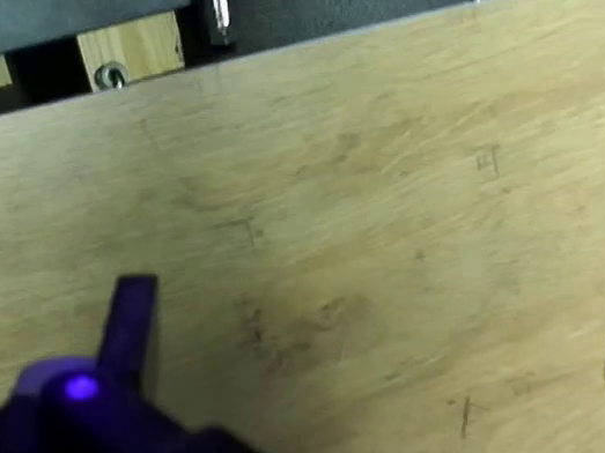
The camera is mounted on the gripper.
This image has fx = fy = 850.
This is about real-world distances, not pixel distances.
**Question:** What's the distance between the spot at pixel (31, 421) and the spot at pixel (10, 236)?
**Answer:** roughly 27 cm

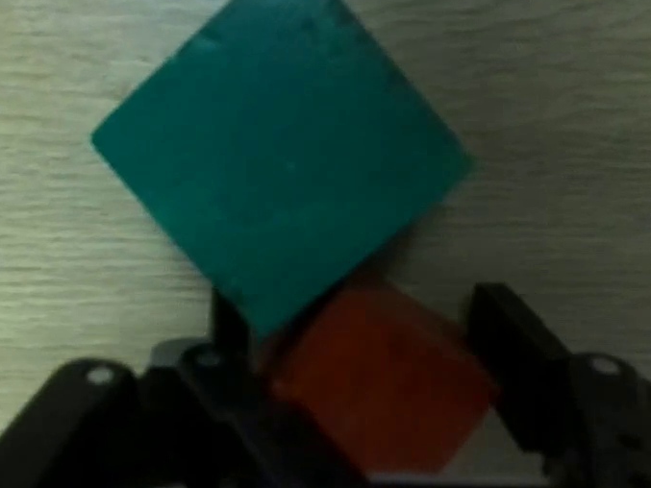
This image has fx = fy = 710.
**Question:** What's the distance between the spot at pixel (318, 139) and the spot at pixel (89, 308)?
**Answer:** roughly 9 cm

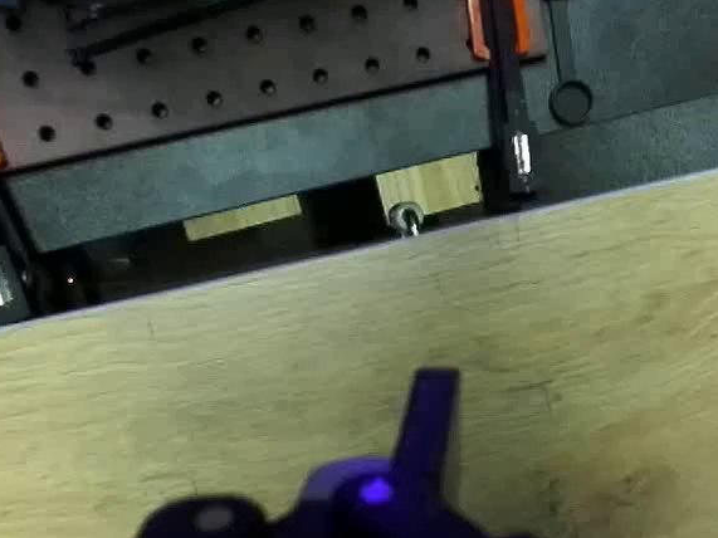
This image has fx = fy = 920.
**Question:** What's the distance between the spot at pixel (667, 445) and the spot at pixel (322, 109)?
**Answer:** roughly 30 cm

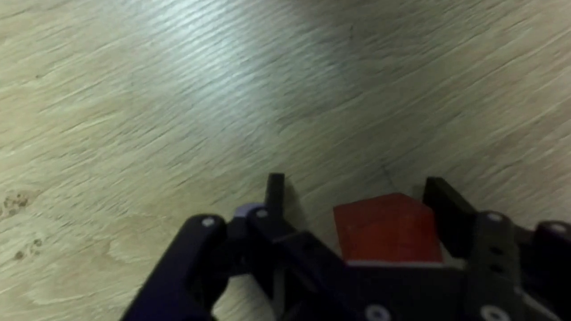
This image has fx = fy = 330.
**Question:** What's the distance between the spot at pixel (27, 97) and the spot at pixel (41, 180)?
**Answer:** roughly 4 cm

